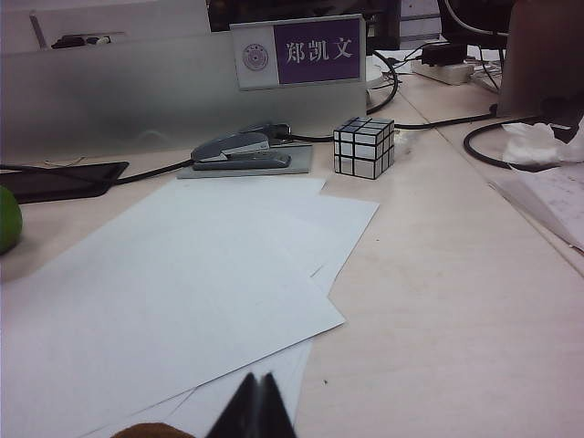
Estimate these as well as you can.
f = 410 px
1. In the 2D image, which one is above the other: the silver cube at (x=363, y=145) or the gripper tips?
The silver cube at (x=363, y=145)
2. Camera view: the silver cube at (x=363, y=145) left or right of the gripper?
Right
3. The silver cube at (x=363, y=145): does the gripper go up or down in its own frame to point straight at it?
Down
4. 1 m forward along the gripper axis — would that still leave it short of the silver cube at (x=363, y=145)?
No
